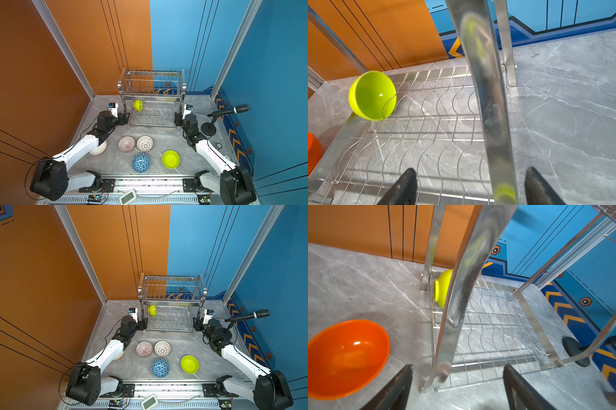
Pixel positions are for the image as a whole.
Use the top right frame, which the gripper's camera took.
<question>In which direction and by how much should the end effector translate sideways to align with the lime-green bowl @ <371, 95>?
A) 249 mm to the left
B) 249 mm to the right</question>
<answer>A</answer>
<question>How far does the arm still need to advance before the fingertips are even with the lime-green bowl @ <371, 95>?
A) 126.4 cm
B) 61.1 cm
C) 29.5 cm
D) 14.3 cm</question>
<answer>C</answer>
